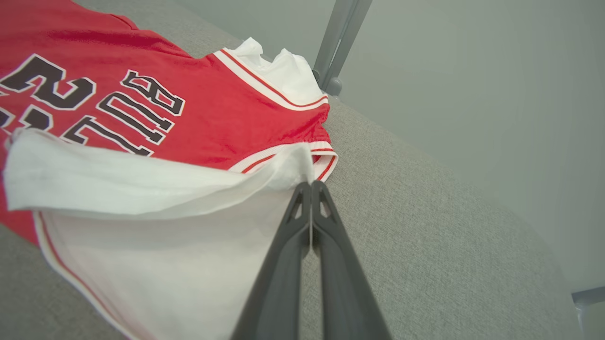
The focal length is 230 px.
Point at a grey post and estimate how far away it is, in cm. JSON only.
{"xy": [338, 43], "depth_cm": 57.9}
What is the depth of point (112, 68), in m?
0.22
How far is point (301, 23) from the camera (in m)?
0.58
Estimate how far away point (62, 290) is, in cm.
12.4
